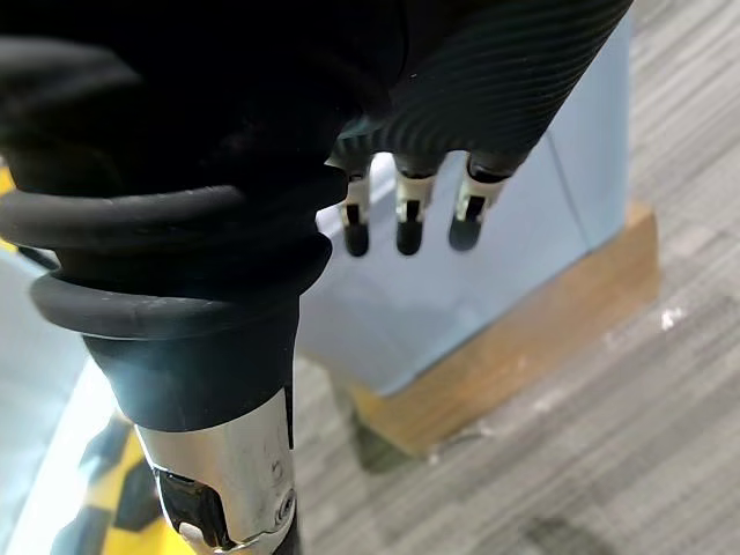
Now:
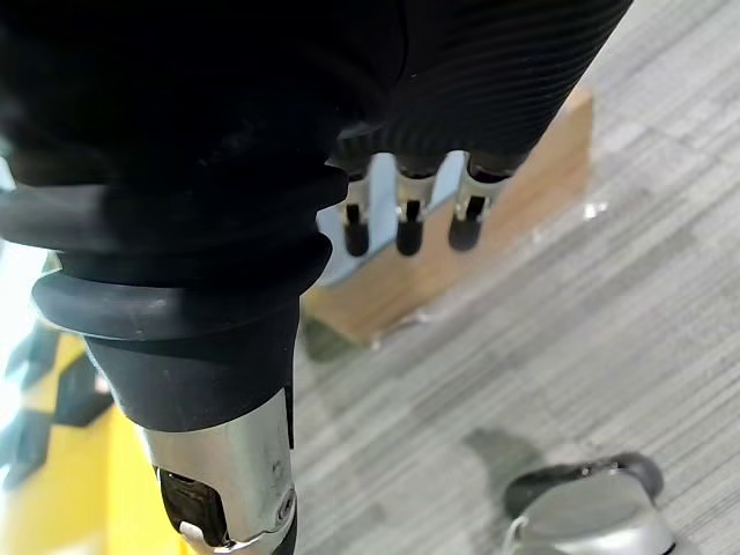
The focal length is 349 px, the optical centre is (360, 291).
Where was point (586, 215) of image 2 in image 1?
[664, 323]
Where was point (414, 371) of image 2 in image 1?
[478, 496]
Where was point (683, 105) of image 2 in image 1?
out of view
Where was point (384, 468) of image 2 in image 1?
out of view
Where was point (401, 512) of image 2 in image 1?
out of view
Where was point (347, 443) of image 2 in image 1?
out of view
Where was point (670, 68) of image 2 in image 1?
[732, 171]
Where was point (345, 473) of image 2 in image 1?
out of view
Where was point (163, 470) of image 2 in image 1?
on the gripper
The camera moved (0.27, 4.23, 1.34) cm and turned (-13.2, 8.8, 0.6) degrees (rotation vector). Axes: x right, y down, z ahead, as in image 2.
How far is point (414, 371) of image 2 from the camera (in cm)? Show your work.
Match in image 1: (478, 496)
Lens distortion: small
Corrected for the turn = (478, 496) rotated by (13.2, -8.8, -0.6) degrees = (414, 393)
Disparity in y = 393 - 371 = 22 px
Pixels from centre = 393 - 291 = 102 px
Depth = (focal length × move down - pixels from centre × move ahead) / disparity = (349 × 4.23 - 102 × 1.34) / 22 = (1476.27 - 136.68) / 22 = 1339.59 / 22 = 60.9 cm
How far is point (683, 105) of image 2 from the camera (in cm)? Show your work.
Match in image 1: out of view, so can't triangulate
Depth ≈ 59.1 cm
